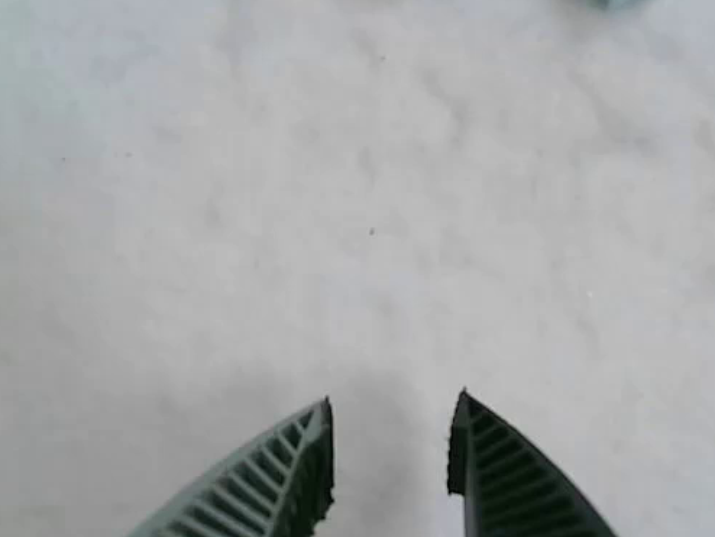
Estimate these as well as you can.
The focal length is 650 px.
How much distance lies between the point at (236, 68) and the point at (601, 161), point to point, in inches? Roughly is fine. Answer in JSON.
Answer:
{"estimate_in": 4}
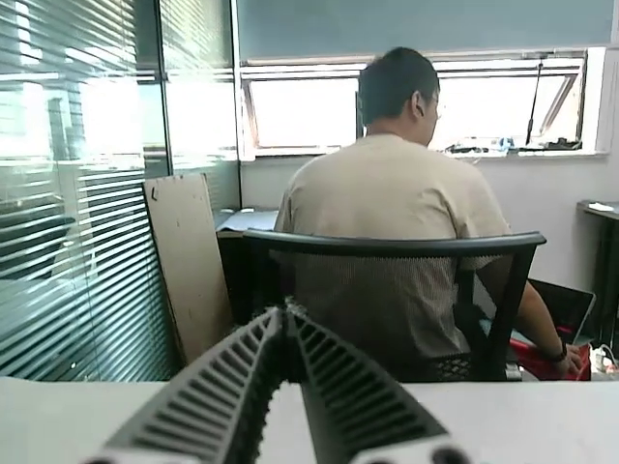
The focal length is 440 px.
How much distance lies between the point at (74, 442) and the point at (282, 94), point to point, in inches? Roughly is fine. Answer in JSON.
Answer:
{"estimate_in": 91}
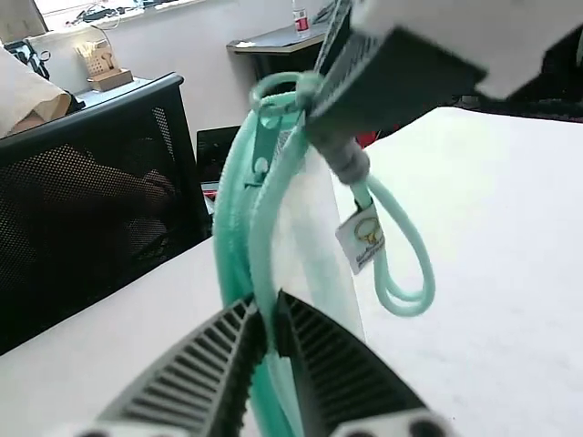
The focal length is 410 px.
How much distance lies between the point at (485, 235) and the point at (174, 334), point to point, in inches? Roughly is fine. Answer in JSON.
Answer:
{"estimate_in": 12}
